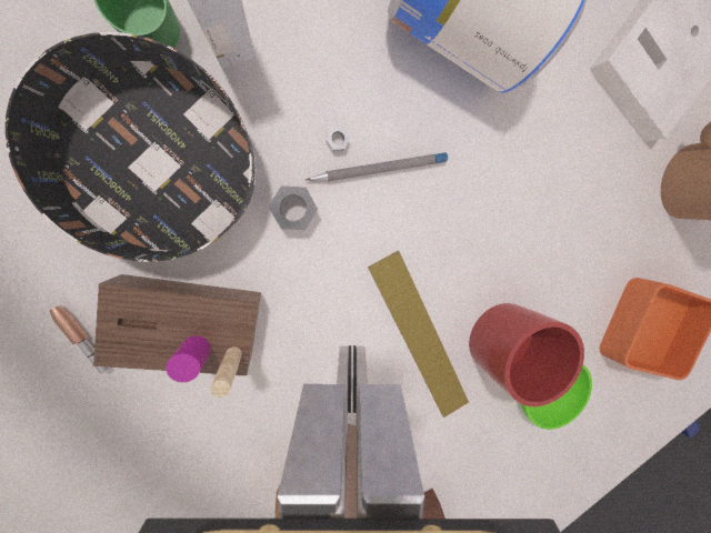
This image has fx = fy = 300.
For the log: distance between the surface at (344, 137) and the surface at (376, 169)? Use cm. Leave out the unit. 3.5
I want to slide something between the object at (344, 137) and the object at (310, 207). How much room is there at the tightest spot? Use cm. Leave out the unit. 3.7
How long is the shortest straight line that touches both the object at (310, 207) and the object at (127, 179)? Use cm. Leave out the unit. 1.4
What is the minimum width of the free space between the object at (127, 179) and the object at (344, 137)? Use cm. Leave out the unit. 5.5
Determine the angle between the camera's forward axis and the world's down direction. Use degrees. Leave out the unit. 16
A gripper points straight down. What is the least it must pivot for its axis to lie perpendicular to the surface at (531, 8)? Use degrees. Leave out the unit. 23
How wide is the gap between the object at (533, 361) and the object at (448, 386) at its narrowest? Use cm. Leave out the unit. 2.3
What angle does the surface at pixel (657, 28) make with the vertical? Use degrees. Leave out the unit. 90
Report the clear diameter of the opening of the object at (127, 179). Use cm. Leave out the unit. 12.7
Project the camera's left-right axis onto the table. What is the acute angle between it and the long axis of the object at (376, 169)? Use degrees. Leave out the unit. 10
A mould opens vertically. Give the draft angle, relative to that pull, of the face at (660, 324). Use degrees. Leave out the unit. 90
